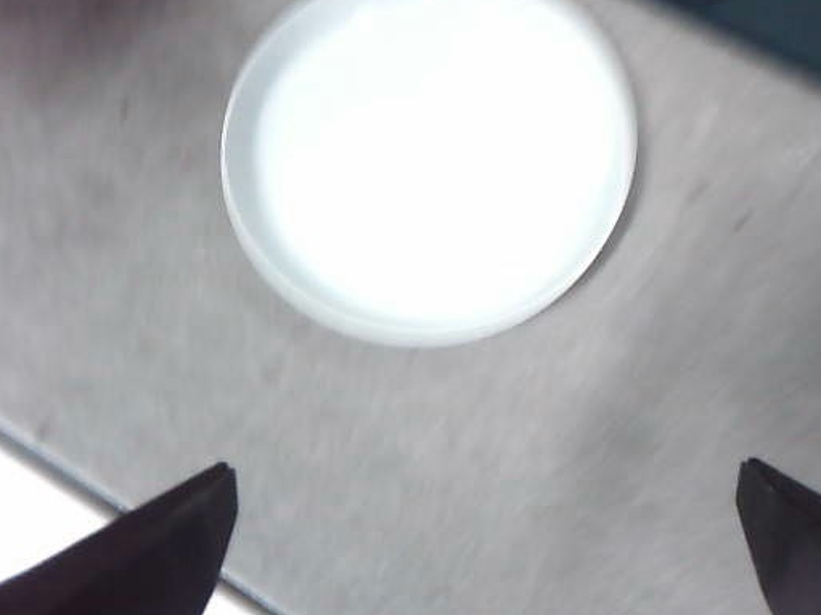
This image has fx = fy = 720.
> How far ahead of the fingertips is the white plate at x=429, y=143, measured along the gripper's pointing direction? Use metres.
0.24 metres
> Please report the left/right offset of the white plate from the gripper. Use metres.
0.03 metres left
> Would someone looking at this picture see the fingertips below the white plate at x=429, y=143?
yes
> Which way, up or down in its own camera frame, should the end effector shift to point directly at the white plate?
up
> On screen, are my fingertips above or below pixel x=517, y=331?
below
